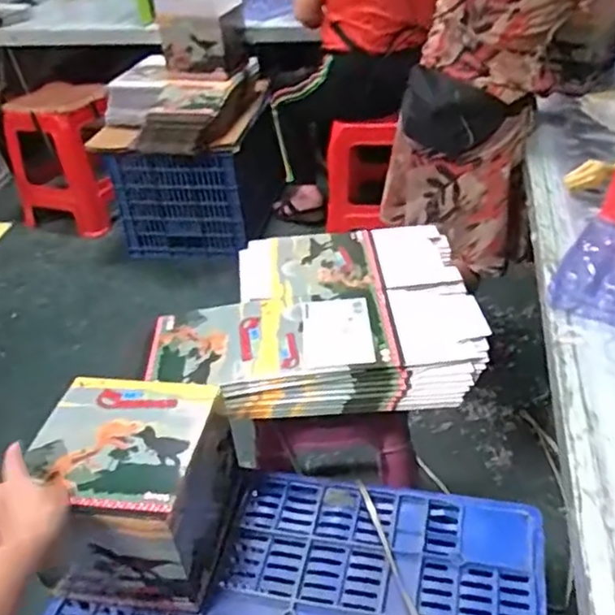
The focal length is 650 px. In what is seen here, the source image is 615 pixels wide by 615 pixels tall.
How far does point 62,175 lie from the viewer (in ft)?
7.75

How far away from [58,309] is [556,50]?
1.65m

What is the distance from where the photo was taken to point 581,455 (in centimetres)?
72.3

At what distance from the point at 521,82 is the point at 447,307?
520mm

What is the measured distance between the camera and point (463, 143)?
4.668 ft

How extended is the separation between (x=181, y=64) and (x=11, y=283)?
0.92m

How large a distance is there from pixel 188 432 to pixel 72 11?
90.91 inches

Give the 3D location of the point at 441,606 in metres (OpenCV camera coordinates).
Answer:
(0.179, 0.398, 0.848)

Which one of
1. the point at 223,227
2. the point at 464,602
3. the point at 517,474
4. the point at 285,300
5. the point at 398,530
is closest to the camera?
the point at 464,602

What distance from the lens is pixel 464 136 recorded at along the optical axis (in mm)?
1409

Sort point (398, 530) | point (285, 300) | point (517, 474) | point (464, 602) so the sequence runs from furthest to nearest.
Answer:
point (517, 474) → point (285, 300) → point (398, 530) → point (464, 602)

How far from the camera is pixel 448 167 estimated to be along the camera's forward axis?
148.6 centimetres

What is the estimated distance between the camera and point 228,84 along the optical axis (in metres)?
2.09

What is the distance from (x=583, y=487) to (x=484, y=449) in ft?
2.95

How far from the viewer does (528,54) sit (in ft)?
4.24

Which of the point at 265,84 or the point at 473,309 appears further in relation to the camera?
the point at 265,84

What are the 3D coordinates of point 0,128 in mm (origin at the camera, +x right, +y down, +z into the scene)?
(-1116, -651, 2426)

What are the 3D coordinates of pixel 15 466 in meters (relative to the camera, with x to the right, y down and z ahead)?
(-0.312, 0.171, 0.707)

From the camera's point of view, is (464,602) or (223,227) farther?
(223,227)

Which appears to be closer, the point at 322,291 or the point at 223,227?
the point at 322,291

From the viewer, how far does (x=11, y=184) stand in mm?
2559

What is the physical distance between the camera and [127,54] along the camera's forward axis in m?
2.41

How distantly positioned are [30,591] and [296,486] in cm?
60.5
